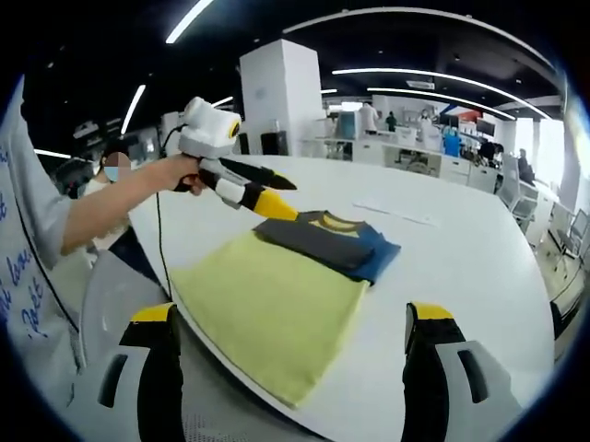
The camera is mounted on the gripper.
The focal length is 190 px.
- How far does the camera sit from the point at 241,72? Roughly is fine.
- 275 cm
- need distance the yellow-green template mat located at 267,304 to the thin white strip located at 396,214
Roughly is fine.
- 47 cm
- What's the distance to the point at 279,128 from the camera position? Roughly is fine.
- 290 cm
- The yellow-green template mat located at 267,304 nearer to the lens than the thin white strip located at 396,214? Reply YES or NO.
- YES
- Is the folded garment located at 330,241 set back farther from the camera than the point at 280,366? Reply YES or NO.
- YES
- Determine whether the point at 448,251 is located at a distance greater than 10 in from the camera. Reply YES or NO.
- YES
